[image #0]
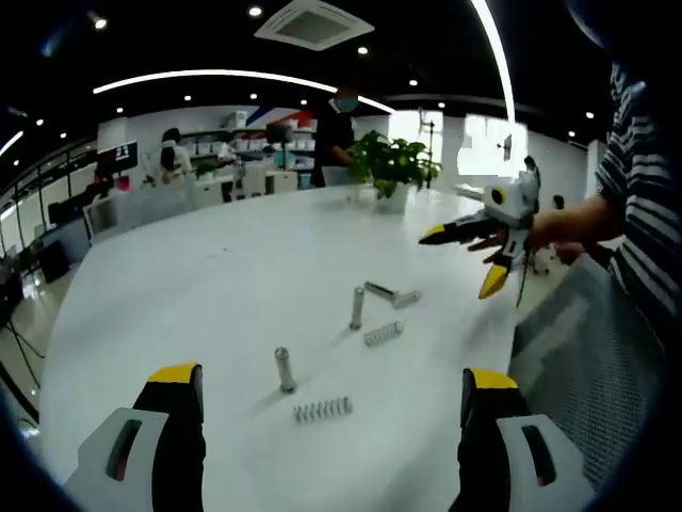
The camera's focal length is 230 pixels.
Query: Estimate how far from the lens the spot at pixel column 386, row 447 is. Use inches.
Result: 5.6
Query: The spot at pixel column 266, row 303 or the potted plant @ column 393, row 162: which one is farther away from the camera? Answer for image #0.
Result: potted plant @ column 393, row 162
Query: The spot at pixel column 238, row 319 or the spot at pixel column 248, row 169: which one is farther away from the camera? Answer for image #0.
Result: spot at pixel column 248, row 169
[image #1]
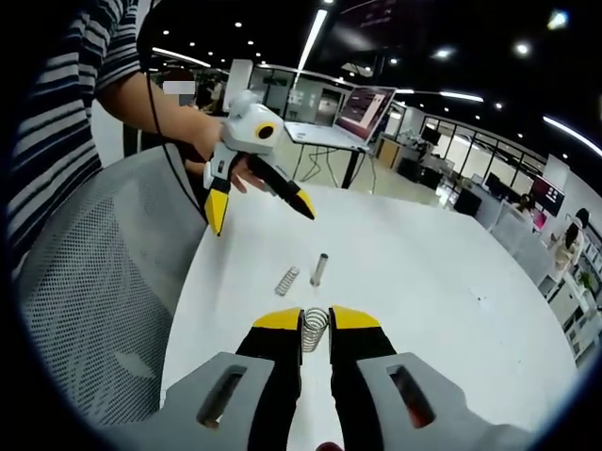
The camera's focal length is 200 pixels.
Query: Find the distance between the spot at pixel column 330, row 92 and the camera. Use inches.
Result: 182.6
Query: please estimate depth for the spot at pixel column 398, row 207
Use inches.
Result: 25.6
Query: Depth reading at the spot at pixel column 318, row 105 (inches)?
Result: 190.5
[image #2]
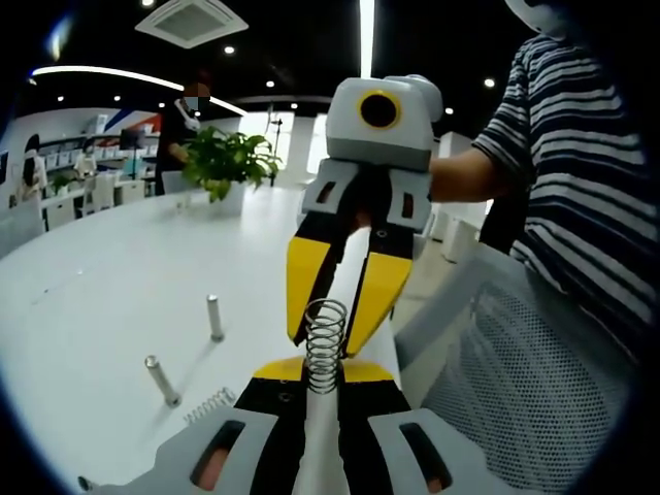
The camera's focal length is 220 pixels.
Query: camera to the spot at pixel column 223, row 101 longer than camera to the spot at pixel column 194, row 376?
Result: yes
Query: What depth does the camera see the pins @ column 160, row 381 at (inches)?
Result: 4.3
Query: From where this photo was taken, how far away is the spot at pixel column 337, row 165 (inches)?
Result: 5.8
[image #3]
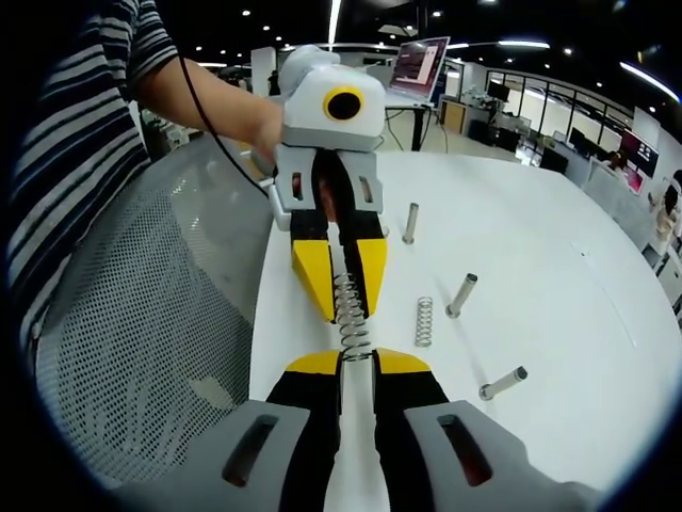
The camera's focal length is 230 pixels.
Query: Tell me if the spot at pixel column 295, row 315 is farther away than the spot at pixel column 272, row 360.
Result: yes
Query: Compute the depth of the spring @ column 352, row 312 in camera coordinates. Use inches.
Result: 4.9
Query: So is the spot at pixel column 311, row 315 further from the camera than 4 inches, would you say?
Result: yes
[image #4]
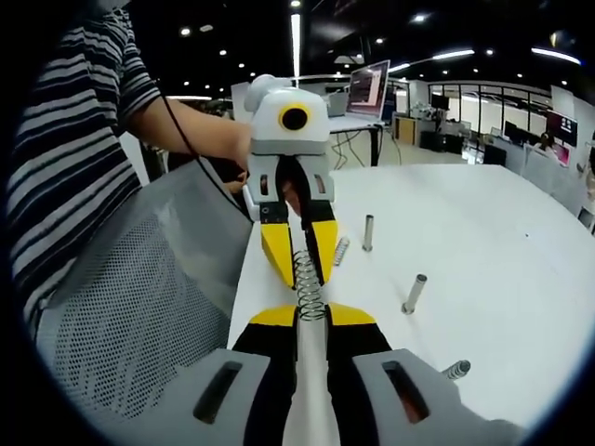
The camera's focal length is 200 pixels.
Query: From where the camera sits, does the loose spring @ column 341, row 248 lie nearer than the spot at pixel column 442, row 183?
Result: yes
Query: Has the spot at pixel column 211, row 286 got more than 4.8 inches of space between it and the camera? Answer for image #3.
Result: yes
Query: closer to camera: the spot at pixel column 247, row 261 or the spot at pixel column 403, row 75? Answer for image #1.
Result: spot at pixel column 247, row 261
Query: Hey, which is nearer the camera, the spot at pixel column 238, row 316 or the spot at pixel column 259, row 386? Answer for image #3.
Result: spot at pixel column 259, row 386
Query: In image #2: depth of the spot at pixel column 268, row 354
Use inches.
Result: 8.4
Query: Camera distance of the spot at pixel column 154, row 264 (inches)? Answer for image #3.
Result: 6.5
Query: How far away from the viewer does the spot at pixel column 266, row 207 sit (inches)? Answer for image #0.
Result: 36.0
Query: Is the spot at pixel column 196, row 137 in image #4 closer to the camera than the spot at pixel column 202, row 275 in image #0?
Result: yes
